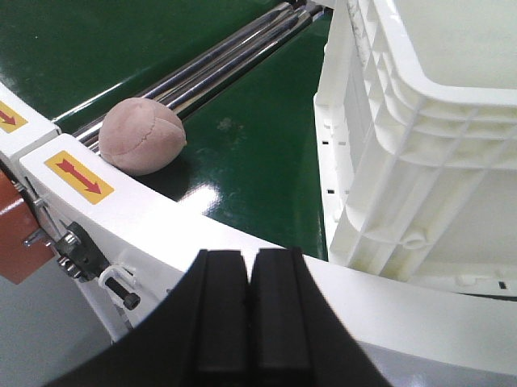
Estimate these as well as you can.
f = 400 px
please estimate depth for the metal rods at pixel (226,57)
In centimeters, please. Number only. 60.7
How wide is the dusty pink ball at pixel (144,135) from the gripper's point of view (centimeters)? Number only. 8.1
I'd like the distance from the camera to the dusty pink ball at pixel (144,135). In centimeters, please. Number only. 39.7
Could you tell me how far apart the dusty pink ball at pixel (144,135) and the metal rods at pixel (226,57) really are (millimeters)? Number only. 261
